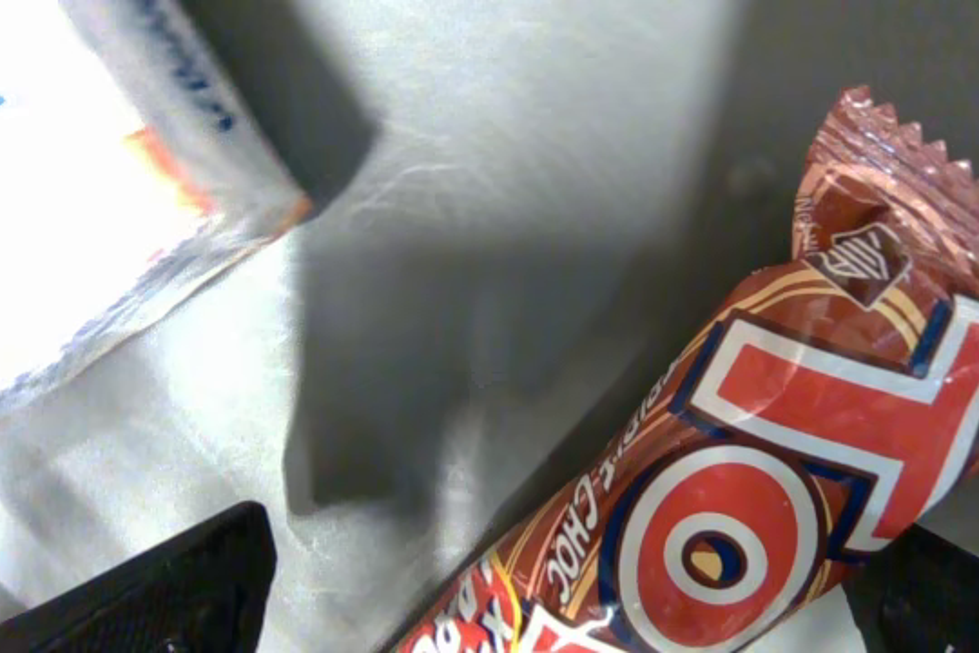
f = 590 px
sensor-to-red chocolate bar wrapper at pixel (883, 361) distance (mm) = 66
the red chocolate bar wrapper at pixel (883, 361) left/right of gripper = right
fingers-to-red chocolate bar wrapper at pixel (883, 361) vertical offset, tool frame (mm; count down as positive) = -39
